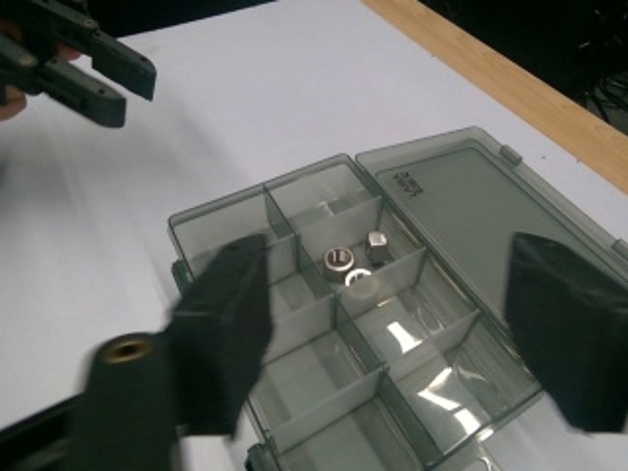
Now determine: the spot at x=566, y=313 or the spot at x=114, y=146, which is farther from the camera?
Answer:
the spot at x=114, y=146
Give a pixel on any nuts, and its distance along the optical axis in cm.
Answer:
x=338, y=260, 29 centimetres
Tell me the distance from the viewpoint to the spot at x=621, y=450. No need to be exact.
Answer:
22 centimetres
